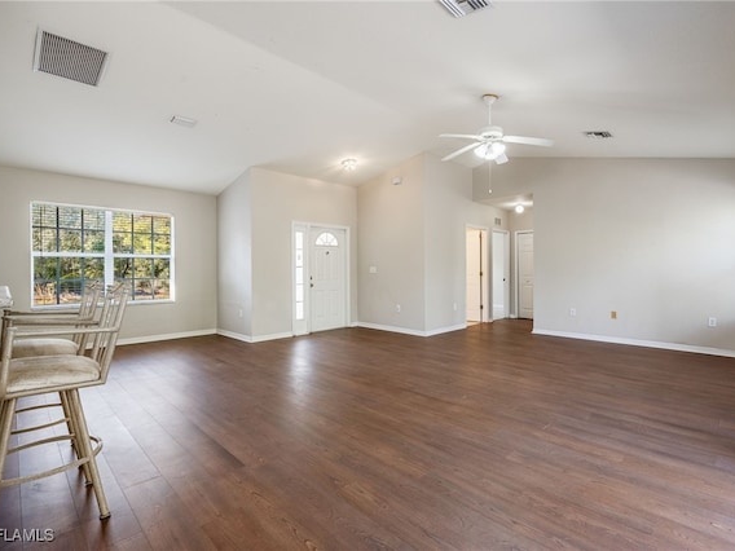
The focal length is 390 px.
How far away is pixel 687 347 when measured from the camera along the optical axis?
17.1ft

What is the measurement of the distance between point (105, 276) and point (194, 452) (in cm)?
461

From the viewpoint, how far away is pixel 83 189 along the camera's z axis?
5793mm

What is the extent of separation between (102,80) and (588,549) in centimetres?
472

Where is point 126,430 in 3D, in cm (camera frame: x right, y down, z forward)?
(-174, 112, 291)

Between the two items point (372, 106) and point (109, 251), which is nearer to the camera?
point (372, 106)

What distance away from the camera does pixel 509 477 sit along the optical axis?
2.16 m

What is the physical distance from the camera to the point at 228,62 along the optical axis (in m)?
3.48

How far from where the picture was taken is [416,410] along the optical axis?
3.18 m

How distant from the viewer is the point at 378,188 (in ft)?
23.6

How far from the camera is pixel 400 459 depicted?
7.80 ft

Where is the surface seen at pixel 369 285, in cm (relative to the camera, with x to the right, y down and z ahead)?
(5, 18, 744)

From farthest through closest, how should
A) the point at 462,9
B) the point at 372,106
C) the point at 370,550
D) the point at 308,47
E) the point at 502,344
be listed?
1. the point at 502,344
2. the point at 372,106
3. the point at 308,47
4. the point at 462,9
5. the point at 370,550

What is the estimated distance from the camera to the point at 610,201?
5.80 m

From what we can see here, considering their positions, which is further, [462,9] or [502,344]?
[502,344]

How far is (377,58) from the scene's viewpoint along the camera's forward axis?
334cm

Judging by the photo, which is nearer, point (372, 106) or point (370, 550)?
point (370, 550)

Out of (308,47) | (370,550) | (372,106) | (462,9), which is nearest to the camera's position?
(370,550)

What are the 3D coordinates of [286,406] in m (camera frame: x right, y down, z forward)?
(-0.67, 1.09, 3.31)

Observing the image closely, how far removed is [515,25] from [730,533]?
9.88 feet

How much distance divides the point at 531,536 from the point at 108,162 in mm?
6083

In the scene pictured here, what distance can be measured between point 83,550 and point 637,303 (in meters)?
6.45

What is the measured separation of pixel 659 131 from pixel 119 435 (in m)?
5.77
